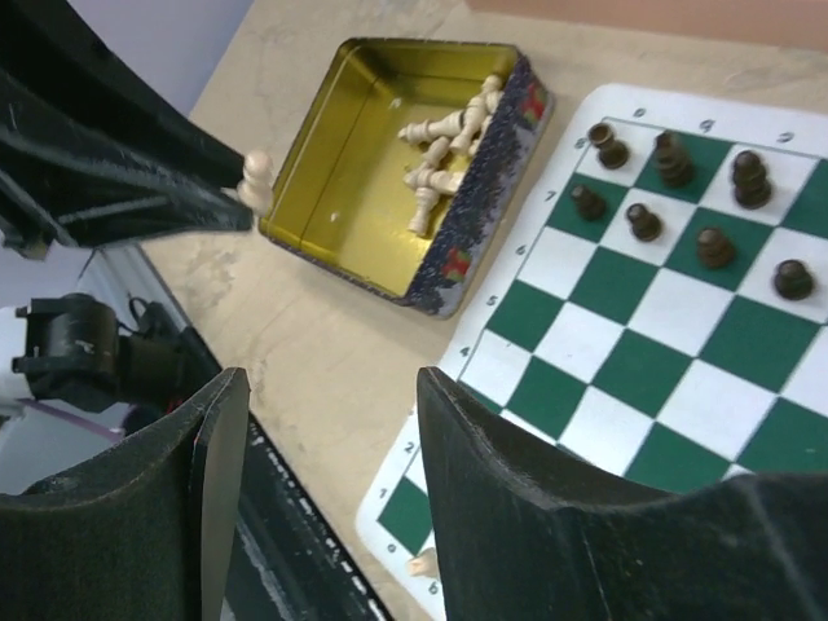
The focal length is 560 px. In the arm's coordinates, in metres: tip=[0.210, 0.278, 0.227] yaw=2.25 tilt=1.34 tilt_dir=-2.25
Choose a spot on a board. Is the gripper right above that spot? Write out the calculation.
Board: pixel (691, 378)
Spot straight below the gripper: (599, 453)
Gap right in the picture ~ 0.049 m
Gap up in the picture ~ 0.032 m
Picture right, in the arm's axes = (cos(yaw), sin(yaw)) = (cos(2.25), sin(2.25)) = (-0.628, 0.778)
Picture up, in the arm's axes = (-sin(yaw), cos(yaw)) = (-0.778, -0.628)
Move = gap right * picture right + gap up * picture up = 0.049 * (-0.628, 0.778) + 0.032 * (-0.778, -0.628) = (-0.056, 0.018) m
Target = tip + move = (0.210, 0.278) + (-0.056, 0.018) = (0.154, 0.296) m
Distance to move = sqrt((-0.056)**2 + 0.018**2) = 0.059 m
Lined up (within 0.02 m)? 0.059 >= 0.02, so no
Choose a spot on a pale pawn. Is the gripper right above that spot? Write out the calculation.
Pale pawn: pixel (252, 190)
Spot straight below the gripper: (599, 453)
Gap right in the picture ~ -0.063 m
Gap up in the picture ~ 0.095 m
Picture right, in the arm's axes = (cos(yaw), sin(yaw)) = (cos(2.25), sin(2.25)) = (-0.628, 0.778)
Picture up, in the arm's axes = (-sin(yaw), cos(yaw)) = (-0.778, -0.628)
Move = gap right * picture right + gap up * picture up = -0.063 * (-0.628, 0.778) + 0.095 * (-0.778, -0.628) = (-0.034, -0.109) m
Target = tip + move = (0.210, 0.278) + (-0.034, -0.109) = (0.176, 0.169) m
Distance to move = sqrt((-0.034)**2 + (-0.109)**2) = 0.114 m
Lined up (within 0.02 m)? 0.114 >= 0.02, so no
